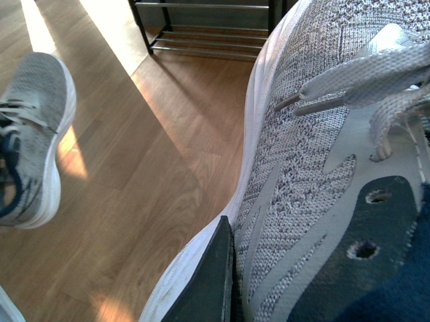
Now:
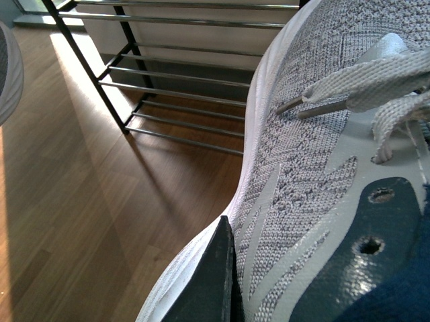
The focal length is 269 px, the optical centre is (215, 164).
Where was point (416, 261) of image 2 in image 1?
on the gripper
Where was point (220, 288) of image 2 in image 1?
on the gripper
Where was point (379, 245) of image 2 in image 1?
on the gripper
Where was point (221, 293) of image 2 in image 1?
on the gripper
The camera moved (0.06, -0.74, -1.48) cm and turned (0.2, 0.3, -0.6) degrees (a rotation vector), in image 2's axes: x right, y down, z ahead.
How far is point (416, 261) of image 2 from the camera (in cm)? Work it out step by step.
Same point in image 1: it moves with the camera, so can't triangulate
Estimated depth ≈ 4.9 cm
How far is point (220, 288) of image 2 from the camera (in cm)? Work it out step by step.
Same point in image 1: it moves with the camera, so can't triangulate
Estimated depth ≈ 6.4 cm
